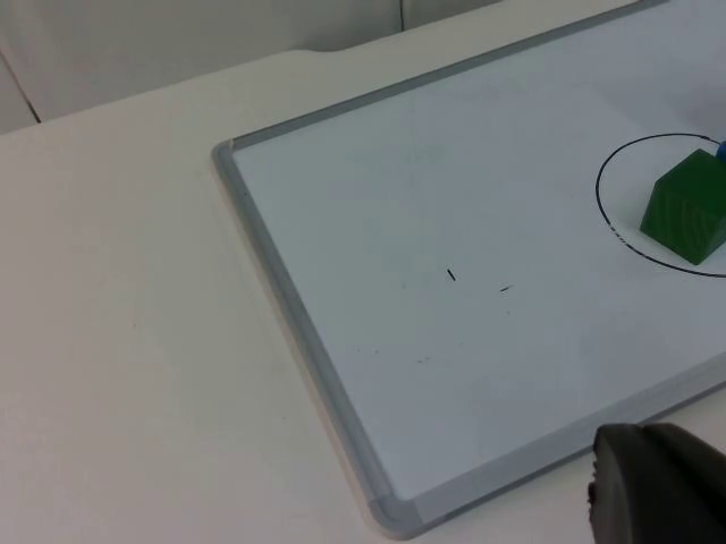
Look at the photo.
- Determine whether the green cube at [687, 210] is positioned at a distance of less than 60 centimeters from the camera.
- yes
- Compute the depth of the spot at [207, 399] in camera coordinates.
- roughly 45.7 centimeters
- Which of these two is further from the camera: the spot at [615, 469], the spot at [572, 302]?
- the spot at [572, 302]
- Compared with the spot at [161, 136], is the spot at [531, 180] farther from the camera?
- no
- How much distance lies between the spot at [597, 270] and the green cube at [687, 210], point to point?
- roughly 7.0 centimeters
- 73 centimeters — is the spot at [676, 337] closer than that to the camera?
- yes
